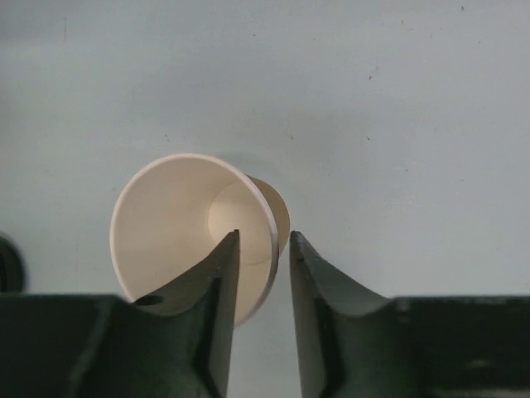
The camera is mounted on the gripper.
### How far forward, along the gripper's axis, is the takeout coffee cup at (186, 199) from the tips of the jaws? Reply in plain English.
The approach-axis offset between the TCP and the takeout coffee cup at (186, 199) is 2.0 inches.

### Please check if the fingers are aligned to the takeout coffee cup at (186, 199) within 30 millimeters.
No.

